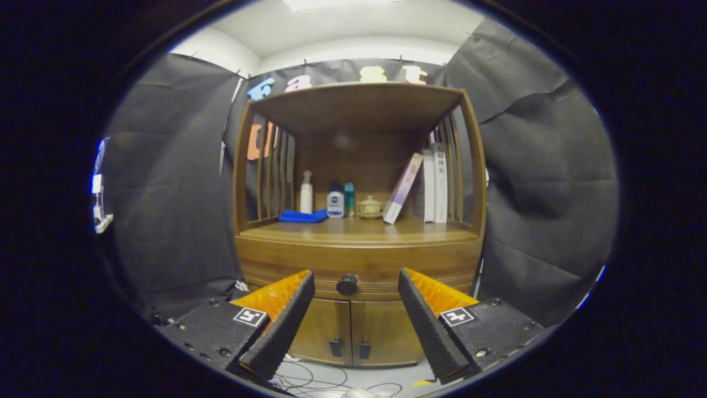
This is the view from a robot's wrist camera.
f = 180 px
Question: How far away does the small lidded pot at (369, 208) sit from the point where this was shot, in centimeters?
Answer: Its depth is about 58.9 centimeters.

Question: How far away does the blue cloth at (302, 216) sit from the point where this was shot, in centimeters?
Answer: Its depth is about 53.8 centimeters.

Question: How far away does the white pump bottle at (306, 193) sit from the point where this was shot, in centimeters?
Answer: Its depth is about 63.6 centimeters.

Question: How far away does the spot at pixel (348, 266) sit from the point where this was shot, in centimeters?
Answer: Its depth is about 31.7 centimeters.

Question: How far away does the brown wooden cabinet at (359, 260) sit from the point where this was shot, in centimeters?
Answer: Its depth is about 31.5 centimeters.

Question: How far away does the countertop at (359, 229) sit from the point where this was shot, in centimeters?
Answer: Its depth is about 44.2 centimeters.

